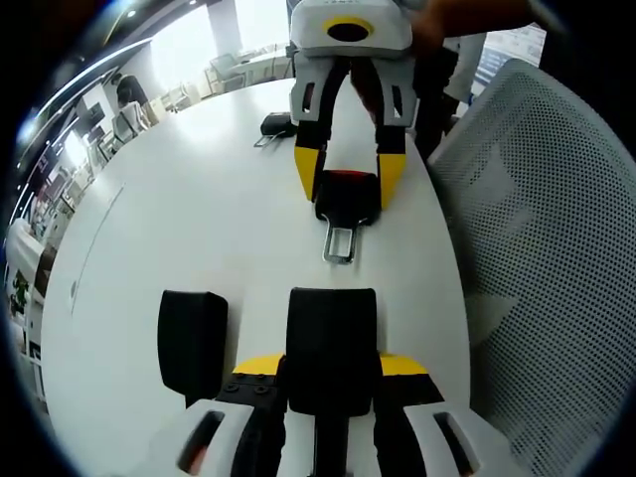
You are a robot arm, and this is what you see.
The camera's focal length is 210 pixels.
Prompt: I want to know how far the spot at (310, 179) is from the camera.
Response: 16.7 cm

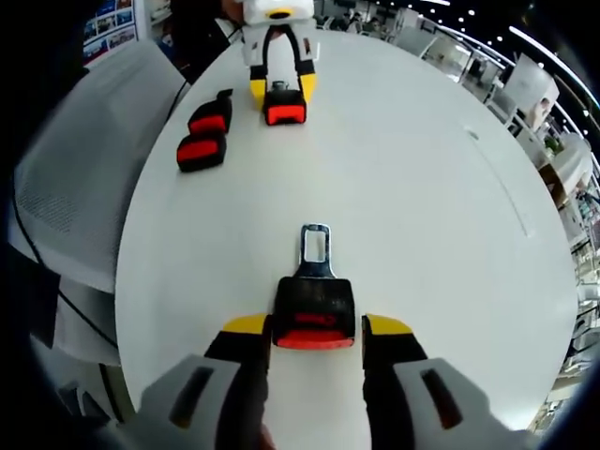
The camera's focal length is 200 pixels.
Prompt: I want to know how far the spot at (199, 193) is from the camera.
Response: 16.9 cm

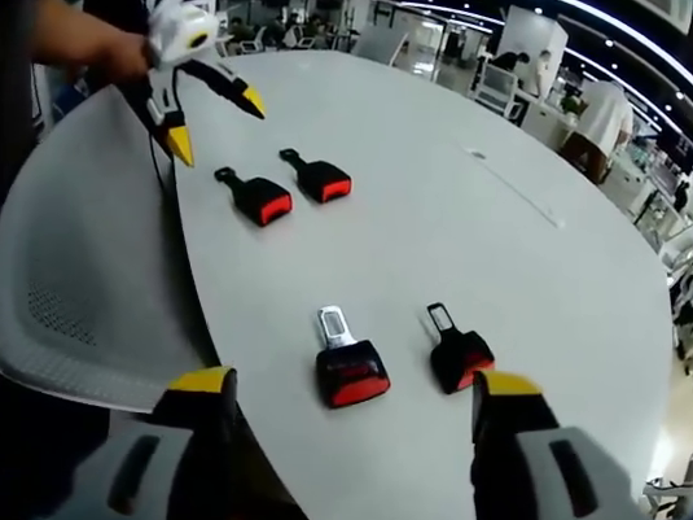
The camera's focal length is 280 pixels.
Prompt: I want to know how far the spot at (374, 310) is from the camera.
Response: 26.1 cm

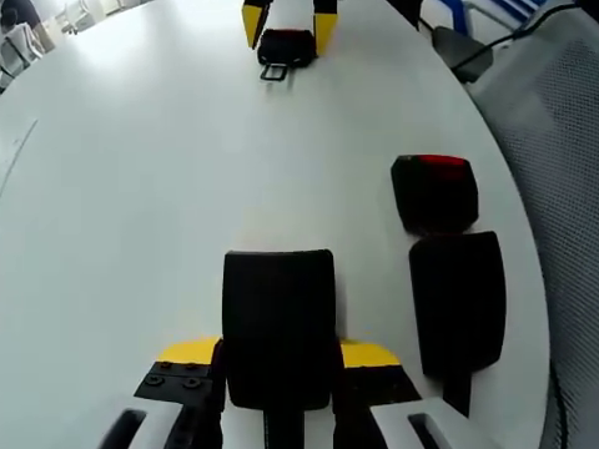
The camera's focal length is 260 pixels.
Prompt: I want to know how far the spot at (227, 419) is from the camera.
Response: 11.0 cm

